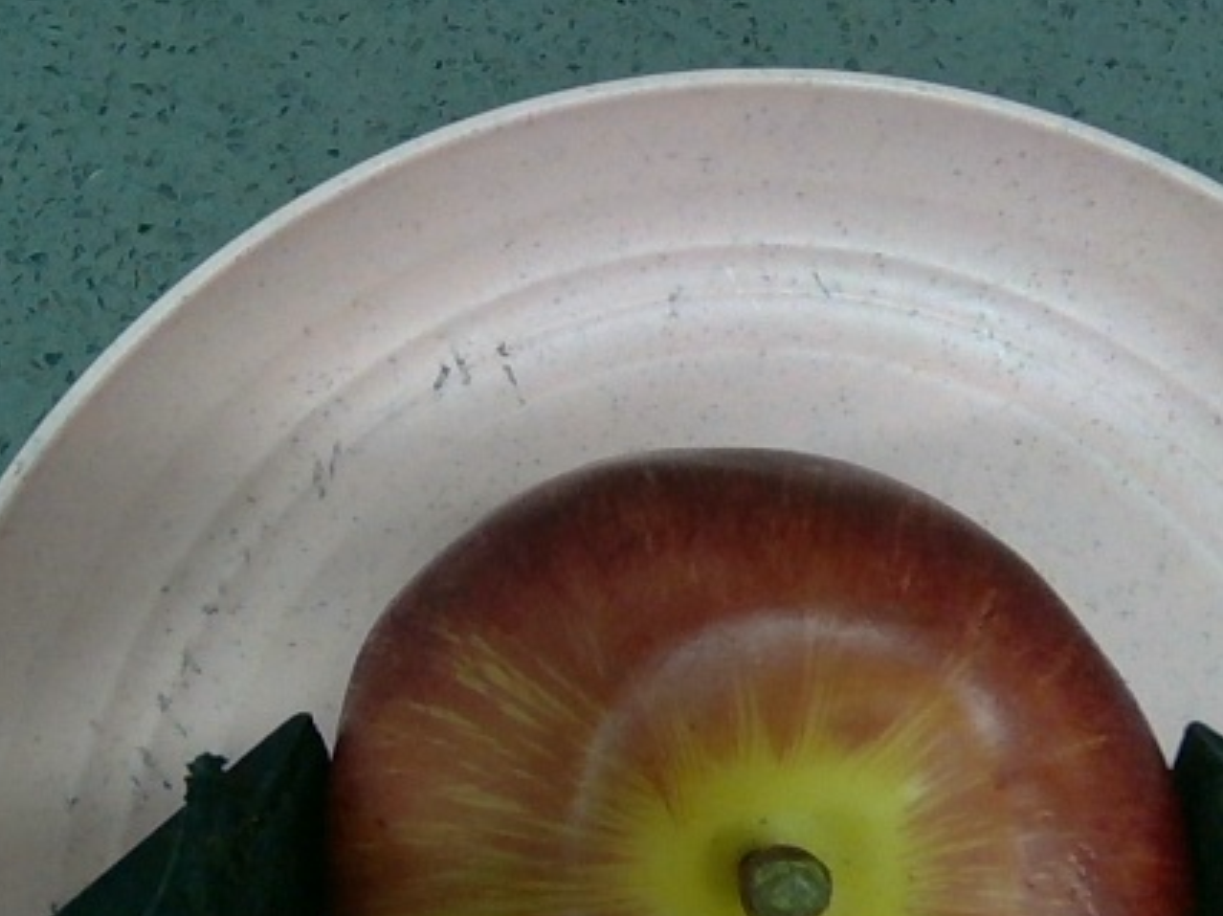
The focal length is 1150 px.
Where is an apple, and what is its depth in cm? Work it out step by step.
Position in the image: (756, 848)
Endpoints: (328, 839), (1184, 839)
Apparent size = 1184 - 328 = 856 px
Real size ≈ 6.7 cm
Distance = focal length * real size / apparent size = 1150 * 6.7 / 856 = 9.0 cm
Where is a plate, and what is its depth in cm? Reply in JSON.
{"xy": [960, 294], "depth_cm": 17.1}
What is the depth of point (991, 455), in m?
0.170
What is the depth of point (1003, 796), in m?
0.084
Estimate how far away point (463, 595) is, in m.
0.092
